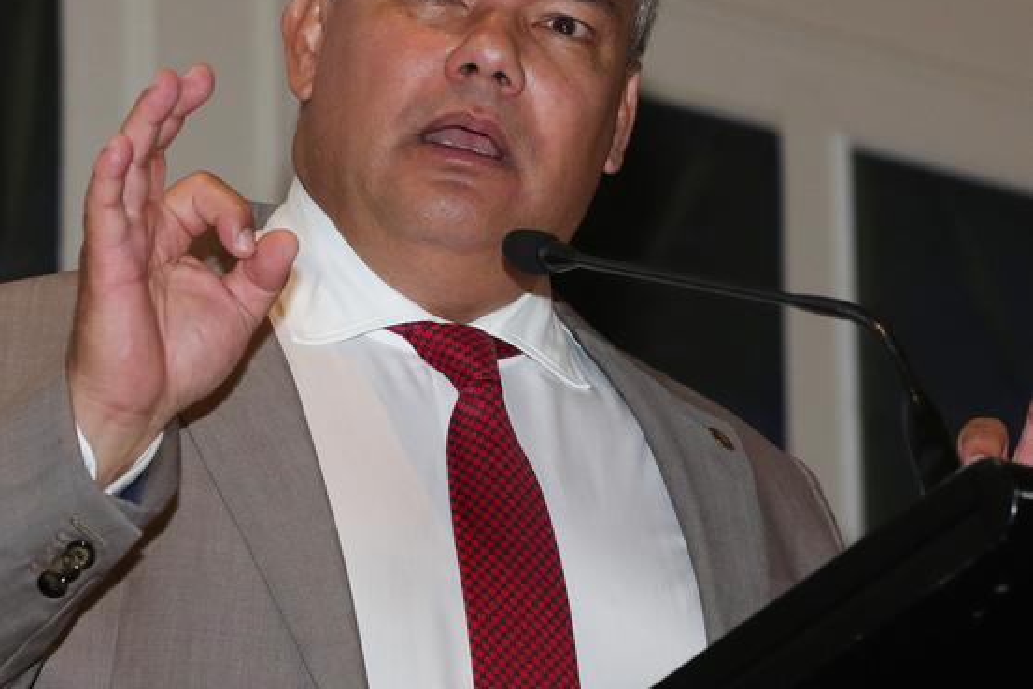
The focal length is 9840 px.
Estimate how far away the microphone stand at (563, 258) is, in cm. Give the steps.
Edges: (513, 229), (957, 467)
Real size ≈ 19.9 cm
Size in pixels = √((957 − 513)² + (467 − 229)²) = 504 px
Distance = focal length × real size ÷ size in pixels = 9840 × 19.9 ÷ 504 = 388.5 cm
